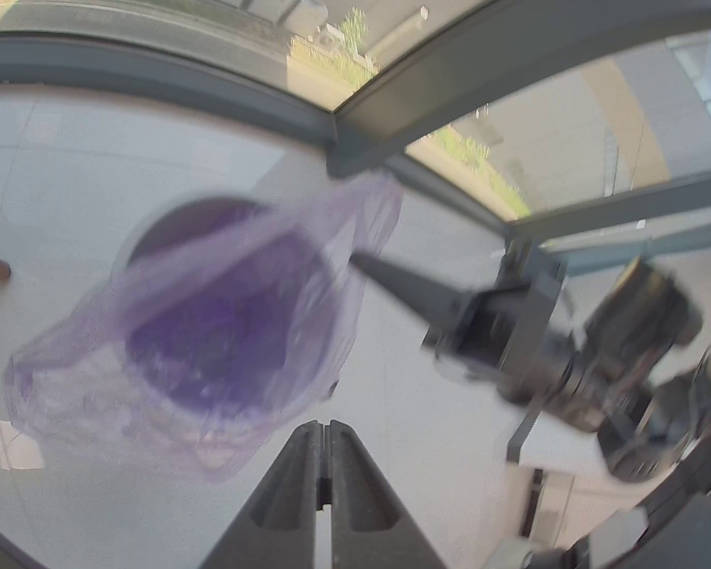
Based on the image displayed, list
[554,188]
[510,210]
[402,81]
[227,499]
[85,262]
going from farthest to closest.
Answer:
[510,210] > [554,188] > [402,81] > [227,499] > [85,262]

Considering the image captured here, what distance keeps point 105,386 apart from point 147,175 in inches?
13.58

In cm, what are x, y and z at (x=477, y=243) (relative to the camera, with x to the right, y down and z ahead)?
(60.6, -20.3, 130.3)

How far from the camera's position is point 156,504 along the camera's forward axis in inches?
11.24

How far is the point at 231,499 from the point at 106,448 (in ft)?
0.785

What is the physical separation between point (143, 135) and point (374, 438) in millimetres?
836

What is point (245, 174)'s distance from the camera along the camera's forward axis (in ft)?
1.593

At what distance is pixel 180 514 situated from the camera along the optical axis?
0.308 metres

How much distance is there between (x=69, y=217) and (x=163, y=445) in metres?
0.386

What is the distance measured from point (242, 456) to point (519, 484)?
244.3 centimetres

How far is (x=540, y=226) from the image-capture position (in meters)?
1.511

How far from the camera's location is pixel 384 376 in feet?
2.284

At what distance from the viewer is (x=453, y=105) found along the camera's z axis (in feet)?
1.368

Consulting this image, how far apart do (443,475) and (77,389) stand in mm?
1117

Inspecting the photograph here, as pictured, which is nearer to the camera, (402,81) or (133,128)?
(133,128)

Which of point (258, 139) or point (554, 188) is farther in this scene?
point (554, 188)

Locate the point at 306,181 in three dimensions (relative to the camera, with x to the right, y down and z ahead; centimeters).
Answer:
(-10.9, -23.7, 59.2)

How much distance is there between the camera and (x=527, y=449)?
1375mm

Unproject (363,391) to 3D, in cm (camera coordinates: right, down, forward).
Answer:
(2.4, 25.9, 63.6)

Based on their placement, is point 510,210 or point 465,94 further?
point 510,210

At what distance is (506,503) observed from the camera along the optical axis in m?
1.522

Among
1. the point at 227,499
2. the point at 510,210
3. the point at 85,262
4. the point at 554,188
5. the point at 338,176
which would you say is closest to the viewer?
the point at 85,262

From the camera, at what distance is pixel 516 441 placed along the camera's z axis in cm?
142.7
